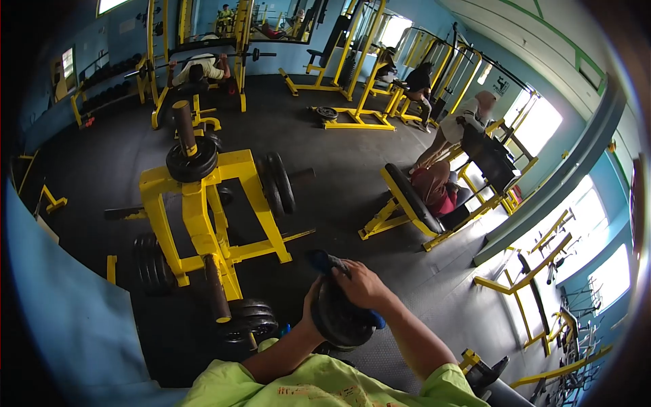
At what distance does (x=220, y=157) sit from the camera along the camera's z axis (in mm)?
557

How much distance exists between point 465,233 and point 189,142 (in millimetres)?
2719

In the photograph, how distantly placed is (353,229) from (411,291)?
762mm

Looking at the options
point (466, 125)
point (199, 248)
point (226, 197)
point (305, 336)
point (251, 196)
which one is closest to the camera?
point (305, 336)

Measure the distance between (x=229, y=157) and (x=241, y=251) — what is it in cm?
65.4

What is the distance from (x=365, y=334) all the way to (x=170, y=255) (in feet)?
3.008

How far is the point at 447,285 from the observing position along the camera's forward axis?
1.676 m

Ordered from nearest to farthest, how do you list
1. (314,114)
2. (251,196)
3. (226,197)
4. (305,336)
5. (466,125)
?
1. (305,336)
2. (251,196)
3. (226,197)
4. (466,125)
5. (314,114)

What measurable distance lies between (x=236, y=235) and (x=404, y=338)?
58.90 inches

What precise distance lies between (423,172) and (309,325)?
137.6 cm

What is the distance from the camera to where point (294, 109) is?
2517mm

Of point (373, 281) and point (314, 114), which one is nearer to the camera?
point (373, 281)

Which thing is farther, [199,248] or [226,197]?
[226,197]

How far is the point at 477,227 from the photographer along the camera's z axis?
2.328m

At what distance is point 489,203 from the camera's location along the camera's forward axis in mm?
1742

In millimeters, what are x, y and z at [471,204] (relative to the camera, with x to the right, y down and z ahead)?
(2056, -17, 2473)

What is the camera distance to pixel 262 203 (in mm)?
770

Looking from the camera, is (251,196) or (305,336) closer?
(305,336)

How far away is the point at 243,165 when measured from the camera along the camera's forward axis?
0.582m

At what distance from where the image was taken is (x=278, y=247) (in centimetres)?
111.7

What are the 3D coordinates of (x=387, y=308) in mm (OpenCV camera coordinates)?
(106, 179, 325)

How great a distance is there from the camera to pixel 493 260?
2099mm

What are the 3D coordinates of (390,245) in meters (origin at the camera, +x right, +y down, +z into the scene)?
(0.561, 0.351, 1.774)
